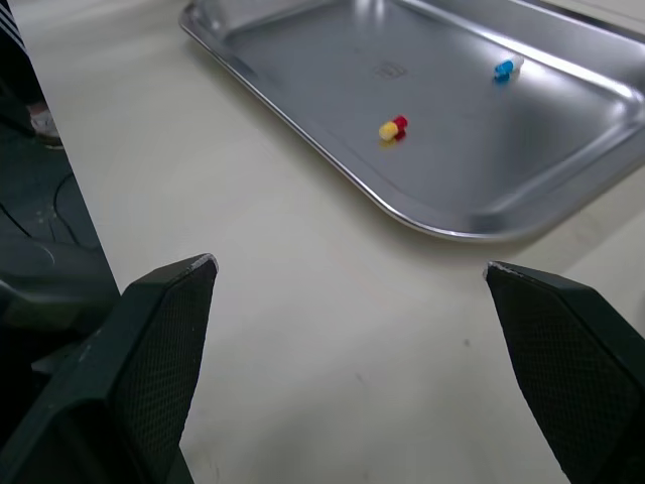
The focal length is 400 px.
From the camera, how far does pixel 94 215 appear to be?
20.6 cm

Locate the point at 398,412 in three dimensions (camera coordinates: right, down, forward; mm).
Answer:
(24, 54, 124)

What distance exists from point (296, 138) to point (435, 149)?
0.081m

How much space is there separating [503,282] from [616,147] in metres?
0.131

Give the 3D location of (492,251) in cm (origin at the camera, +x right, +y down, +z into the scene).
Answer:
(7.2, 0.3, 16.5)

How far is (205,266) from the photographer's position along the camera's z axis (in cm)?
9.6

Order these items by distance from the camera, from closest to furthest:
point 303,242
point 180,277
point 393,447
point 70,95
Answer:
1. point 180,277
2. point 393,447
3. point 303,242
4. point 70,95

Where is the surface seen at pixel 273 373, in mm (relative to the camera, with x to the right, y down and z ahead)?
(-17, 45, 136)

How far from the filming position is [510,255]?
0.163 m

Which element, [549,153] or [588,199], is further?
[549,153]

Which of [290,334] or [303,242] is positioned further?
[303,242]

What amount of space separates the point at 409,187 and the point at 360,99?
8.8 cm

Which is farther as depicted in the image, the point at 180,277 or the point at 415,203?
the point at 415,203

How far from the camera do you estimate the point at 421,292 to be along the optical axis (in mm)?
157

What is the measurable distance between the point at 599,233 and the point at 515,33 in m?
0.189

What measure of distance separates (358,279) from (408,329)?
0.030m

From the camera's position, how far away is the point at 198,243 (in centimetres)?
18.8

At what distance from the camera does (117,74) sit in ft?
1.006

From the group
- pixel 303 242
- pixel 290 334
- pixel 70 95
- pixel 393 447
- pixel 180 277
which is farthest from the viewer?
pixel 70 95

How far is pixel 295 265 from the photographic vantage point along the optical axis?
0.568ft

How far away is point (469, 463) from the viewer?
106mm

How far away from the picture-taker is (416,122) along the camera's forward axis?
232 millimetres

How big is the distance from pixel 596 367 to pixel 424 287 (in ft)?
0.313
